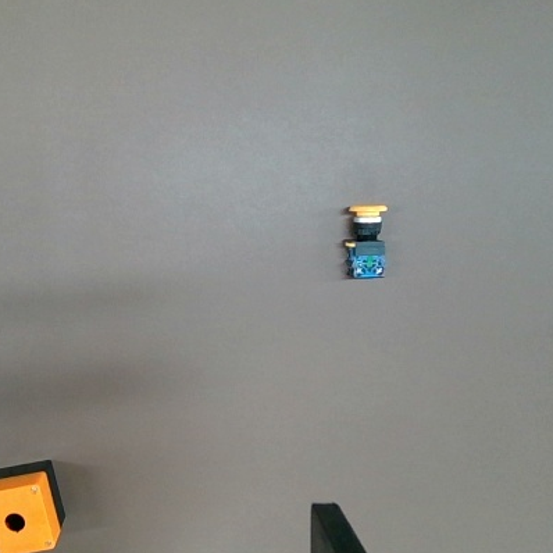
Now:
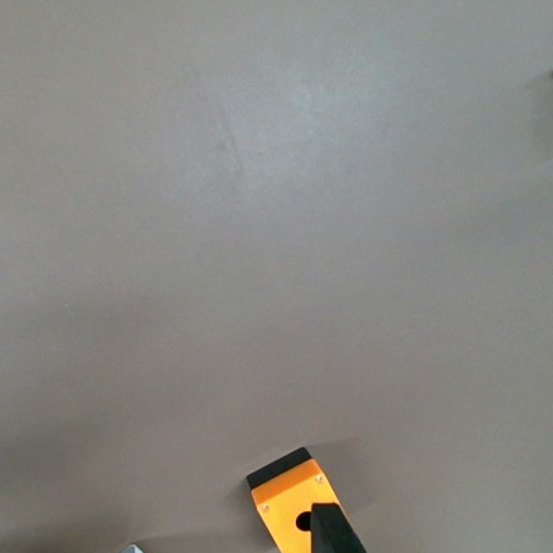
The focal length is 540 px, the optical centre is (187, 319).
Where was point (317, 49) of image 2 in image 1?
[146, 128]
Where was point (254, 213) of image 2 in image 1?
[57, 248]
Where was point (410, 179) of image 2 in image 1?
[199, 261]
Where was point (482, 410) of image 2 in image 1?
[215, 478]
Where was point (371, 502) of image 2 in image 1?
[98, 527]
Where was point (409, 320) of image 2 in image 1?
[168, 380]
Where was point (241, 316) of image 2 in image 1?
[23, 331]
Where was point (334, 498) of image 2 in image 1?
[44, 510]
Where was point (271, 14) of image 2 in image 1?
[114, 87]
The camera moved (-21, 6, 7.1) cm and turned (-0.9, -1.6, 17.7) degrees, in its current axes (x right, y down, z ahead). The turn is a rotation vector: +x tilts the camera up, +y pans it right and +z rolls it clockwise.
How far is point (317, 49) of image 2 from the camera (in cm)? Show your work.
Match in image 1: (146, 128)
Lens distortion: small
Corrected for the turn = (146, 128) rotated by (0.9, 1.6, -17.7) degrees = (103, 138)
Parallax in x = 103 - 317 = -214 px
Pixels from centre = 103 - 187 = -84 px
Depth = (focal length × move right - pixels from centre × move ahead) / parallax = (540 × (-21) - (-84) × 7.1) / (-214) = (-11340 - (-596.4)) / (-214) = -10743.6 / (-214) = 50.2 cm
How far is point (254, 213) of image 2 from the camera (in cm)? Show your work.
Match in image 1: (57, 248)
Lens distortion: small
Corrected for the turn = (57, 248) rotated by (0.9, 1.6, -17.7) degrees = (56, 280)
Parallax in x = 56 - 254 = -198 px
Pixels from centre = 56 - 187 = -131 px
Depth = (focal length × move right - pixels from centre × move ahead) / parallax = (540 × (-21) - (-131) × 7.1) / (-198) = (-11340 - (-930.1)) / (-198) = -10409.9 / (-198) = 52.6 cm
